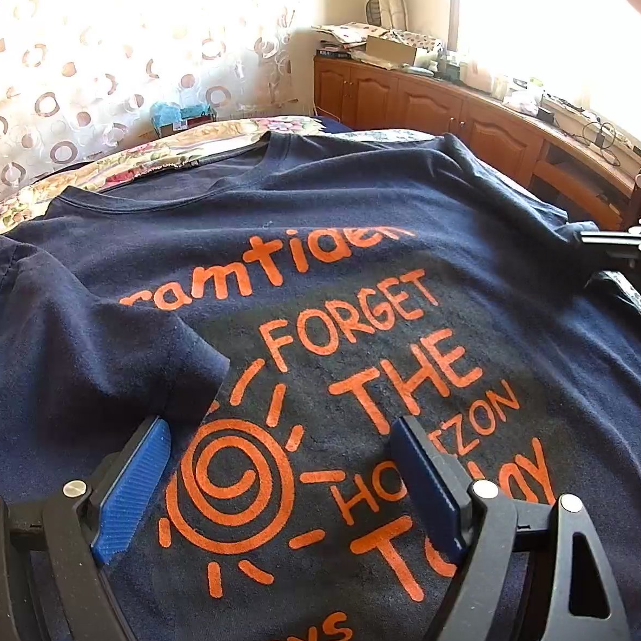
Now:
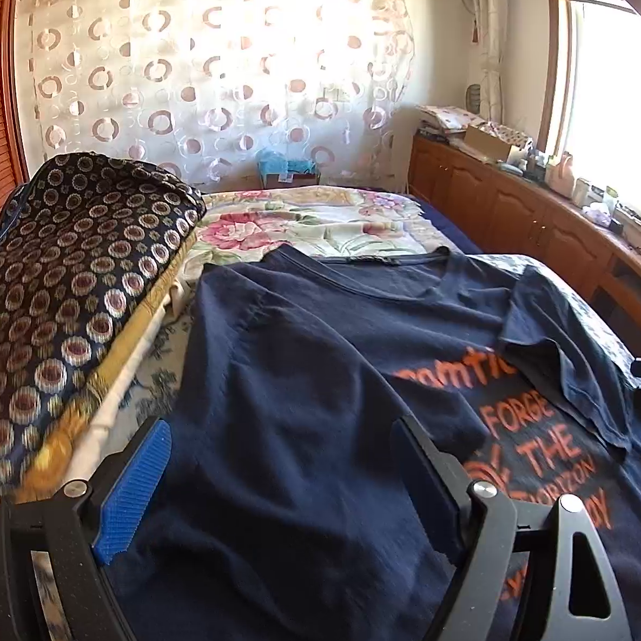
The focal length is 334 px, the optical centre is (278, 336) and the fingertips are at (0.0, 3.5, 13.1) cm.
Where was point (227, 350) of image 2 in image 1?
out of view
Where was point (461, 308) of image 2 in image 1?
[263, 192]
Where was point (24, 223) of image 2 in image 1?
out of view
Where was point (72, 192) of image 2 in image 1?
out of view
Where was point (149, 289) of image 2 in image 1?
out of view
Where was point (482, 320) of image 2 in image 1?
[295, 199]
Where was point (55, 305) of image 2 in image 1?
out of view
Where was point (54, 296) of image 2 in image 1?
out of view
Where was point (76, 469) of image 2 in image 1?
out of view
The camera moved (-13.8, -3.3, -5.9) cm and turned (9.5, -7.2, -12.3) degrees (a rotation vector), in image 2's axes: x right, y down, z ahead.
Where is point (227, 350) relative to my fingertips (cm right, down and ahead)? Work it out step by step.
Same point in image 1: out of view, so can't triangulate
Estimated depth ≈ 22.7 cm
Right of the camera = (x − centre x) × depth ÷ focal length = (227 − 278) × 22.7 ÷ 334 = -3.5 cm
Down from the camera = (y − centre y) × depth ÷ focal length = (350 − 336) × 22.7 ÷ 334 = 1.0 cm
Offset = (right, down, depth) − fingertips = (-3.5, 1.0, 22.7) − (0.0, 3.5, 13.1) = (-3.5, -2.5, 9.6) cm
Would the fingertips close on that exact spot? no
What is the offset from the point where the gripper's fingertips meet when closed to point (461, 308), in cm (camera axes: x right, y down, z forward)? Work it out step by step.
Same point in image 1: (263, 192)
Lens distortion: too large to triangulate
Estimated depth ≈ 28.1 cm
Right of the camera ≈ 17.3 cm
Down from the camera ≈ -2.6 cm
Offset = (right, down, depth) − fingertips = (17.3, -2.6, 28.1) − (0.0, 3.5, 13.1) = (17.3, -6.1, 15.0) cm
Would the fingertips close on that exact spot? no
